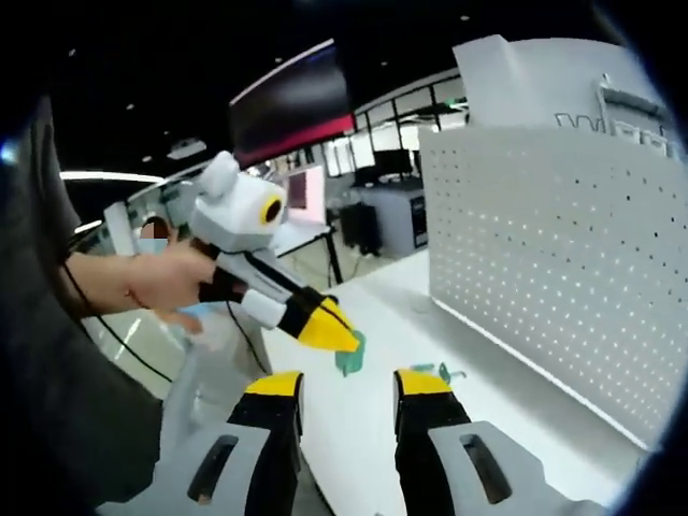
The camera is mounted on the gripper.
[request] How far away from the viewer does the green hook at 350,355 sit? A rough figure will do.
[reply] 0.2 m
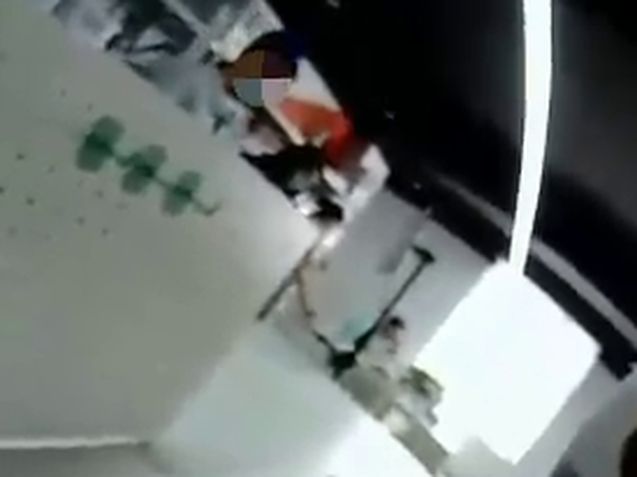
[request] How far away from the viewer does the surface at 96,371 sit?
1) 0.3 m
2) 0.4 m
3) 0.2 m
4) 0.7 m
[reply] 2)
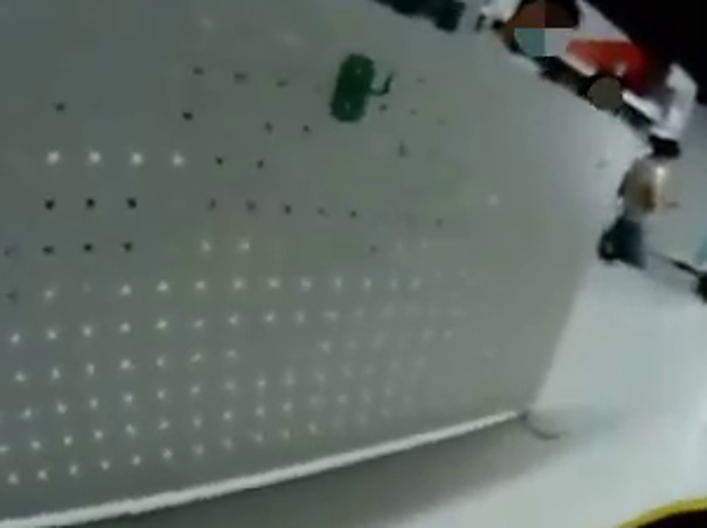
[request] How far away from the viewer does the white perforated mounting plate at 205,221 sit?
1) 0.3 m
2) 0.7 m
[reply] 1)
